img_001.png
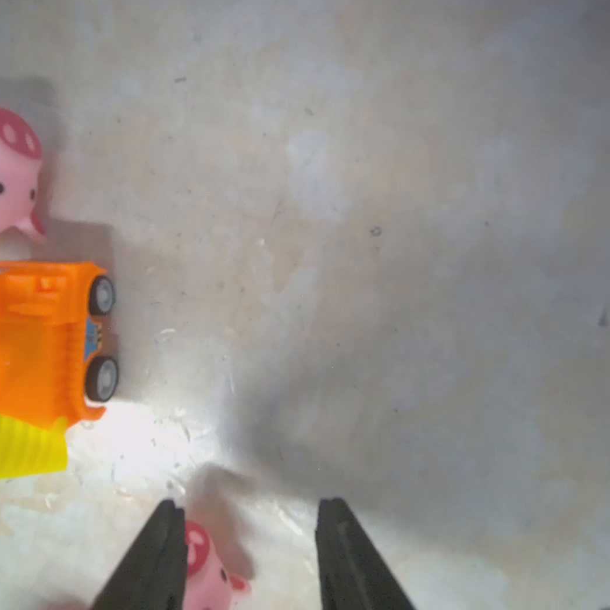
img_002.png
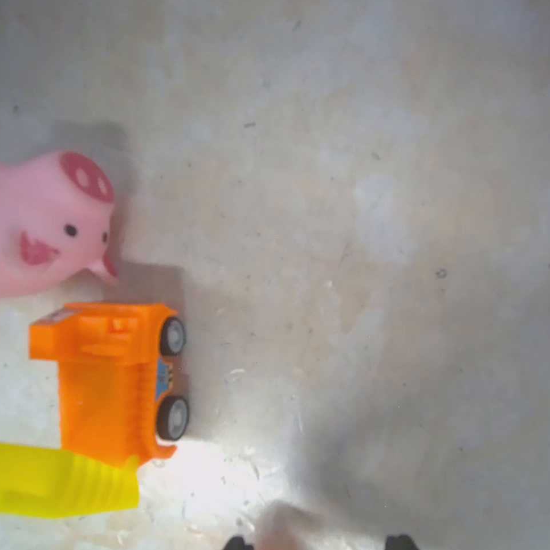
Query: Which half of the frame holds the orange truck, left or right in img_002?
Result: left
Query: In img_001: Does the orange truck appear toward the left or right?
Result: left
